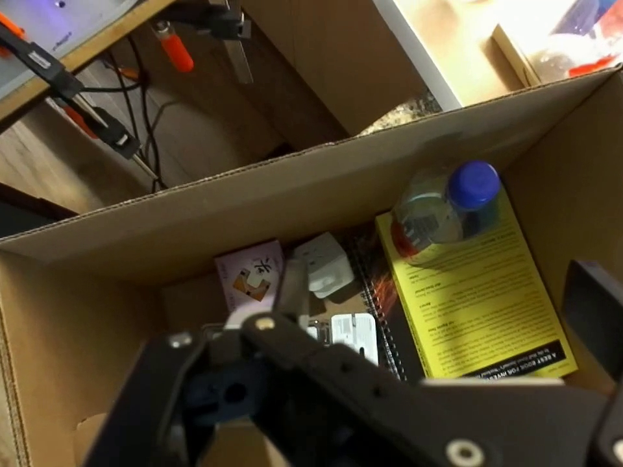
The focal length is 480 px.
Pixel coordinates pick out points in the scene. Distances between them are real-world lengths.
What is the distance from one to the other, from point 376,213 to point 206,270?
0.184 meters

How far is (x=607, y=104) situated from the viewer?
0.302m

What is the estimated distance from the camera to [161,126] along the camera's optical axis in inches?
57.10

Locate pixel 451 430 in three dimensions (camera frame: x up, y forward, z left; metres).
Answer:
(-0.031, 0.072, -0.022)

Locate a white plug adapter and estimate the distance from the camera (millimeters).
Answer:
(324, 266), 457 millimeters

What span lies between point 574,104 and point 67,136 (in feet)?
4.727

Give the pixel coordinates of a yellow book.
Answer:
[483, 298]

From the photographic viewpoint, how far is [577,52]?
20.75 inches

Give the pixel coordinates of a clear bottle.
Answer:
(428, 224)

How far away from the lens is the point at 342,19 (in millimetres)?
941

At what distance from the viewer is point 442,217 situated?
1.119 feet

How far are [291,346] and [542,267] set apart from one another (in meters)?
0.426

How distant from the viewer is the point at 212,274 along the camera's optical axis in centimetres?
50.7

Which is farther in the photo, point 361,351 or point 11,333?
point 361,351

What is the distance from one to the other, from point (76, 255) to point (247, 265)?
0.532ft

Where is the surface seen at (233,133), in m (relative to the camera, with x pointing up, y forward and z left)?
(0.297, 1.443, 0.229)

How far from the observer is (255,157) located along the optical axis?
142.9 centimetres

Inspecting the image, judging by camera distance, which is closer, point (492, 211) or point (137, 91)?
point (492, 211)

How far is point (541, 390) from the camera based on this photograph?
0.304 ft

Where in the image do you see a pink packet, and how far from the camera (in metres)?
(250, 275), 0.450 metres

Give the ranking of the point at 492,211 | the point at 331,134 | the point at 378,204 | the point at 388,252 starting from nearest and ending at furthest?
the point at 492,211, the point at 378,204, the point at 388,252, the point at 331,134
